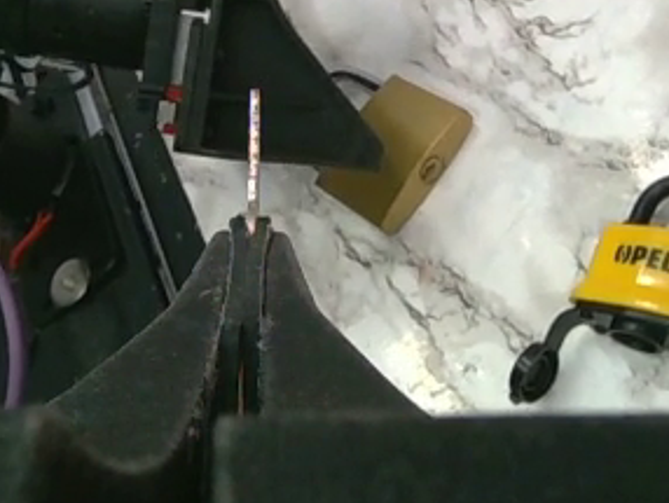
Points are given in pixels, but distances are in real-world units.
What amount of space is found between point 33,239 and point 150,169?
8.5cm

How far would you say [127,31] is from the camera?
36.4 cm

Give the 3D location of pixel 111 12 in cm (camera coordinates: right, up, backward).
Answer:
(-9.0, 9.6, -35.8)

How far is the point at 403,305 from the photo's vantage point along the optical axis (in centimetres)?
41.0

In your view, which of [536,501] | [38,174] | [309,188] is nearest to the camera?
[536,501]

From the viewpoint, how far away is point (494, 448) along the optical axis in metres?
0.035

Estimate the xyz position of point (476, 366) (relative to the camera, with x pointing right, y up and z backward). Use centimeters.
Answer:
(5.6, -4.5, -38.1)

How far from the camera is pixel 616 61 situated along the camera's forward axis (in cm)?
39.6

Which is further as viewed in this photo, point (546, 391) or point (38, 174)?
point (38, 174)

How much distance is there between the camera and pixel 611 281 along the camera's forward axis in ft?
1.095

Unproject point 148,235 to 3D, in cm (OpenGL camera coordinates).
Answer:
(-10.5, 1.0, -51.7)

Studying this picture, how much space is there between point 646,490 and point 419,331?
369 millimetres

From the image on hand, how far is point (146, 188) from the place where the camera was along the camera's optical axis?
1.747 ft

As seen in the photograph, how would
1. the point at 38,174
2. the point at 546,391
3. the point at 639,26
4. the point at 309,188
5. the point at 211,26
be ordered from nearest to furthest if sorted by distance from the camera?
the point at 211,26 < the point at 546,391 < the point at 639,26 < the point at 309,188 < the point at 38,174

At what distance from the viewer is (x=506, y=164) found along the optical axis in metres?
0.407

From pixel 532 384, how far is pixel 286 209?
0.166 metres

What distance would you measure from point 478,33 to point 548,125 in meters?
0.068

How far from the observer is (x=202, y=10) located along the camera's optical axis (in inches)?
13.85

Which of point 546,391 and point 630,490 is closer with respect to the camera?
point 630,490

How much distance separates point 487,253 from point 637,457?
1.200ft

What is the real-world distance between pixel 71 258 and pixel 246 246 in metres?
0.418

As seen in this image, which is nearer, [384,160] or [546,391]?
[546,391]

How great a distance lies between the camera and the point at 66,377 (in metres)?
0.502
